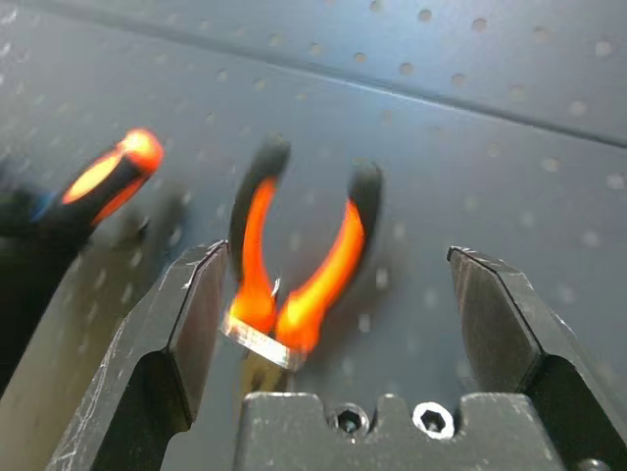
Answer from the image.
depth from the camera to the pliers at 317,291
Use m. Depth: 0.173 metres.
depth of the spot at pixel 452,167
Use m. Depth: 0.181 metres.
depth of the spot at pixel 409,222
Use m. Depth: 0.187 metres.
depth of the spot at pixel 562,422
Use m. Depth: 0.074 metres.
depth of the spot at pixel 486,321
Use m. Depth: 0.101 metres.
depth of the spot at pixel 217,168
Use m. Depth: 0.227 metres.
